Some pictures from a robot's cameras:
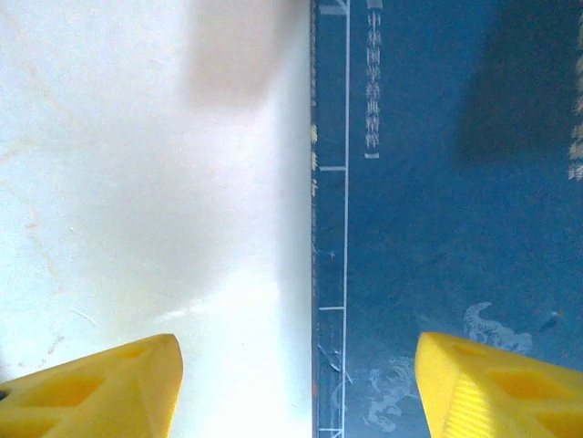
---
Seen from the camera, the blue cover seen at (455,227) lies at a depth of 109 millimeters.
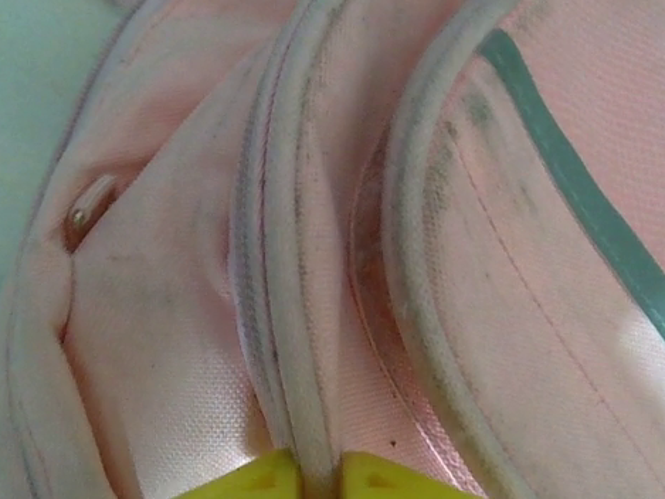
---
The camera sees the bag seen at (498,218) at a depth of 113 millimeters.
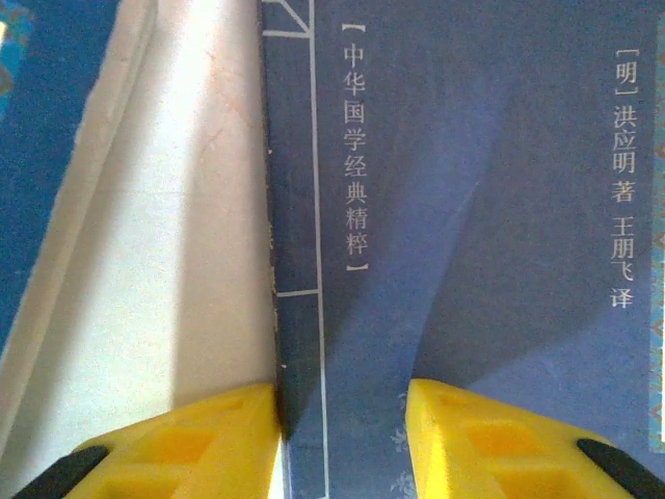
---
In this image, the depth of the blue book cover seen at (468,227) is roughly 91 millimeters.
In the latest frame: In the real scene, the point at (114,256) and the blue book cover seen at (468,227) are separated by 72 millimeters, point to point.
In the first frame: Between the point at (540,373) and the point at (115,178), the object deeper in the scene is the point at (115,178).
